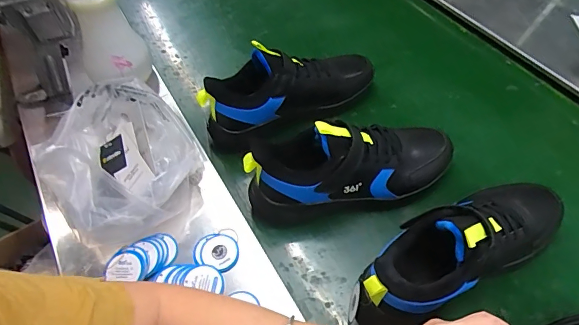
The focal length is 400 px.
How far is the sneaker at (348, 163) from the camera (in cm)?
55.0
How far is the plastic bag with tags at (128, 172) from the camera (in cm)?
55.3
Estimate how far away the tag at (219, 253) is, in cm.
50.7
